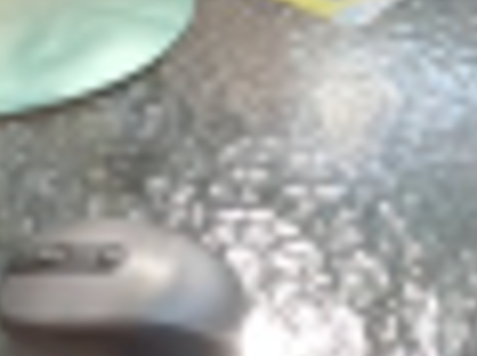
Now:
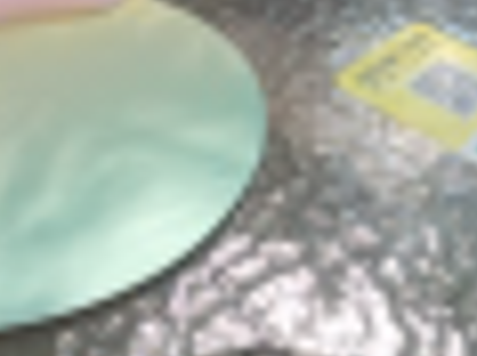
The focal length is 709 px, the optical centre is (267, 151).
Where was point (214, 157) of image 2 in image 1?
[159, 22]
